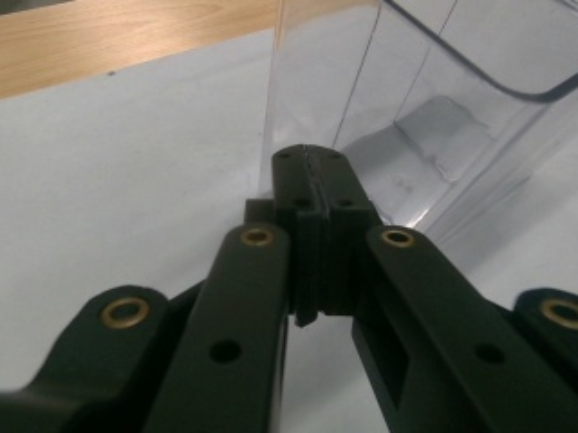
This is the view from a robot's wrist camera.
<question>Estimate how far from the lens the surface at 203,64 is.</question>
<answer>20.1 cm.</answer>
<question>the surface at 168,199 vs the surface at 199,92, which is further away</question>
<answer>The surface at 199,92.</answer>
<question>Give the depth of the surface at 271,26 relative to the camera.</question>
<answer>25.8 cm.</answer>
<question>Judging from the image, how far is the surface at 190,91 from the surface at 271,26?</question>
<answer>10.1 cm.</answer>
